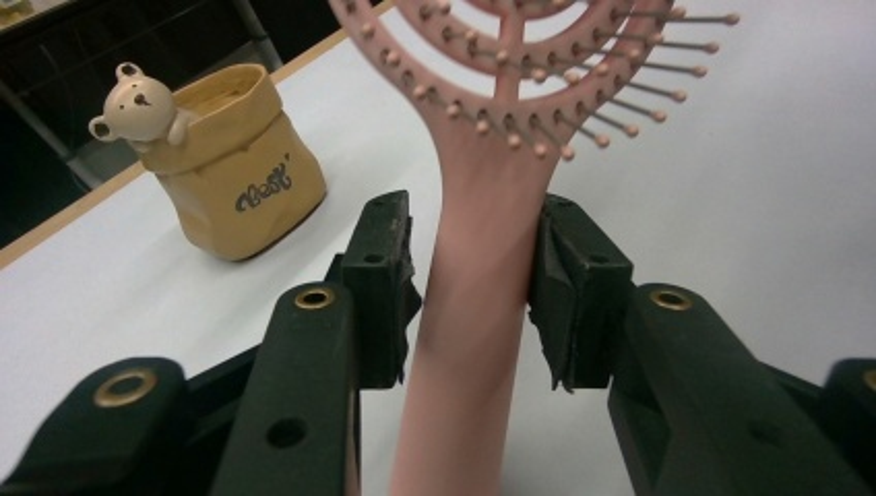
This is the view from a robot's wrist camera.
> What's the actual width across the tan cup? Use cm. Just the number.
6.9
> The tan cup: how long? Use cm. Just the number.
9.9
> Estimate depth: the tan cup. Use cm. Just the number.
22.4
